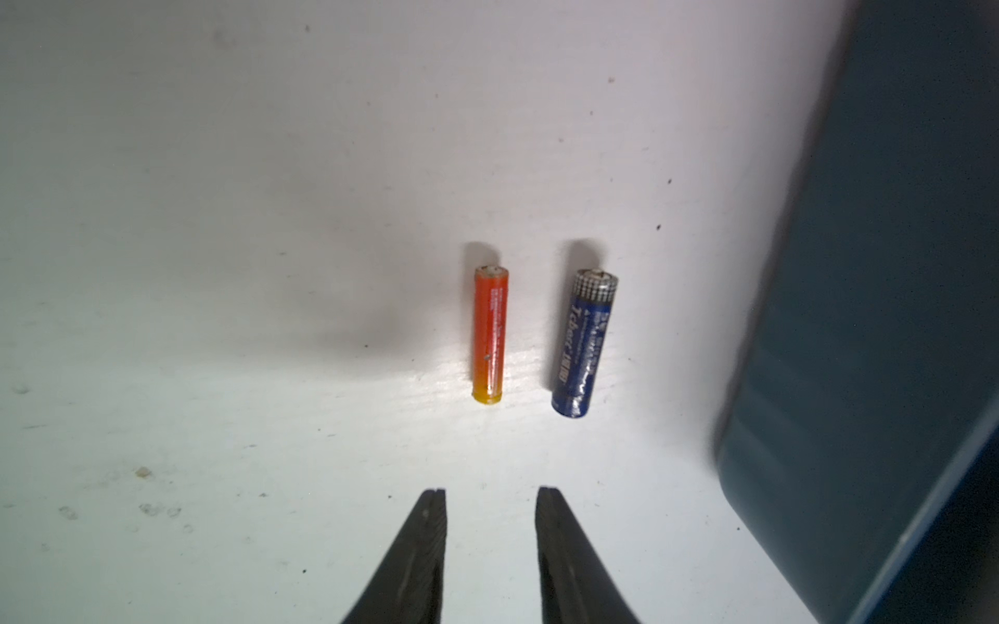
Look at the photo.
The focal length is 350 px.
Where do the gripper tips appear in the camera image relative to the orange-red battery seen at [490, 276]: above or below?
below
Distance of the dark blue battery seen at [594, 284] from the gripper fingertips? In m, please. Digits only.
0.065
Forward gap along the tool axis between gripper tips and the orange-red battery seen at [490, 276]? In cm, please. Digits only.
3.3
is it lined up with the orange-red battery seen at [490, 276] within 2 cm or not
no
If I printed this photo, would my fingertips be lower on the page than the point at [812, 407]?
yes
